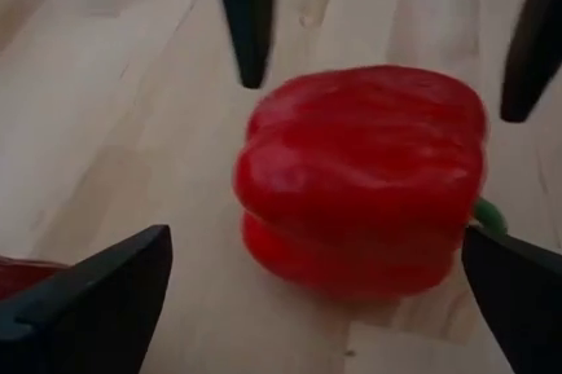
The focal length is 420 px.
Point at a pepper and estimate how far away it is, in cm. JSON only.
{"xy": [360, 184], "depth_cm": 11.6}
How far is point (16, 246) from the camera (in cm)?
19.1
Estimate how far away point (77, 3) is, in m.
0.301
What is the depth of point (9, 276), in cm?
12.6
